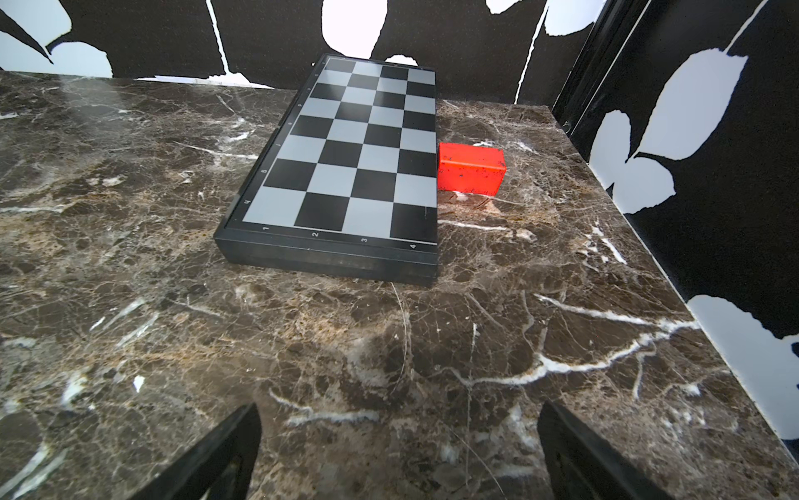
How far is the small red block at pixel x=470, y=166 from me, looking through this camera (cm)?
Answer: 24.2 cm
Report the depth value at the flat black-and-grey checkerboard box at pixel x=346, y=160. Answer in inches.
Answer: 9.0 in
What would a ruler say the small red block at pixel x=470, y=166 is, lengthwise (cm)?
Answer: 5.8 cm
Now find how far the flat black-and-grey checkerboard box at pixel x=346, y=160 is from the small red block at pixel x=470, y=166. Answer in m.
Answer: 0.105 m
